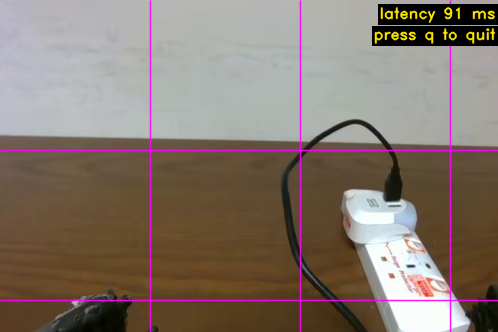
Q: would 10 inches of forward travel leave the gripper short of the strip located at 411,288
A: No.
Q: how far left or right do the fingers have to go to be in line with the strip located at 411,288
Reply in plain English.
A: Approximately 3.9 inches to the right.
